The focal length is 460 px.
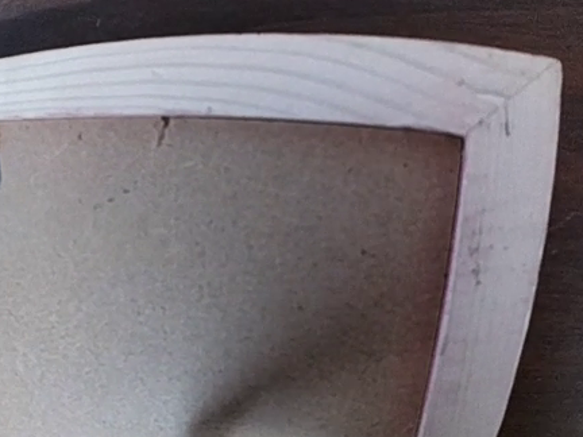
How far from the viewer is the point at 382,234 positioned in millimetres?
86

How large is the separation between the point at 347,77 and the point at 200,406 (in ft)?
0.264

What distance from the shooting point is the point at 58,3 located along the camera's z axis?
105 millimetres

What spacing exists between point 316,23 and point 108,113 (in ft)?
0.162

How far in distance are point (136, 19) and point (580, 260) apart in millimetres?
112

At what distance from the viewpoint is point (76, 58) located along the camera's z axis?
0.084m

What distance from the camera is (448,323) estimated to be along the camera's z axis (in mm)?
76

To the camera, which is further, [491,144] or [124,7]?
[124,7]

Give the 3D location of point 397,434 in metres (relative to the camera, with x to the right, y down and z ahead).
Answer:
(0.023, 0.047, 0.090)

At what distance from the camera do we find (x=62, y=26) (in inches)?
4.13

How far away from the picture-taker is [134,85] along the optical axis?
8.6cm

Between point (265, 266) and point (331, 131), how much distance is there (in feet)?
0.099

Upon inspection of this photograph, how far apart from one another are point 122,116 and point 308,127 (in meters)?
0.042

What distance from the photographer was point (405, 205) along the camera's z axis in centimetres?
8.5

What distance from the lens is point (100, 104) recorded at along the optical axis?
0.300ft

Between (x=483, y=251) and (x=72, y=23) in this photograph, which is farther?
(x=72, y=23)

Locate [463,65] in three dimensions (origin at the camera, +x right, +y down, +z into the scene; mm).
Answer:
(28, -26, 69)

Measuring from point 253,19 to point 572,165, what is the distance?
7.2 centimetres

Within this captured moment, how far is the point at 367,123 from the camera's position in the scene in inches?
3.21

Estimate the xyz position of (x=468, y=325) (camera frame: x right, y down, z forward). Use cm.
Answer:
(3.1, 1.9, 7.5)
